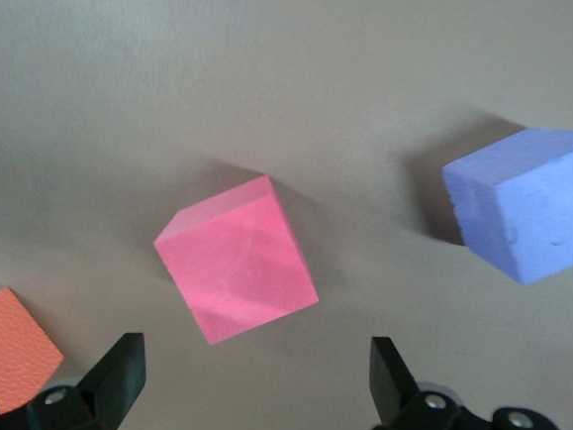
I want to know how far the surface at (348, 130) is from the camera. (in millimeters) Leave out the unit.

229

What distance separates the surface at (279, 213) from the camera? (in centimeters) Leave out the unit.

17.7

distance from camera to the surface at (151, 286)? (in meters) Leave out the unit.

0.245

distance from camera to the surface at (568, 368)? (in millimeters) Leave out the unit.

284

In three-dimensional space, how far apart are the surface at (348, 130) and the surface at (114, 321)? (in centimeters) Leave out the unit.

19.3

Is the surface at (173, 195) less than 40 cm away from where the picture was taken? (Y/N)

Y

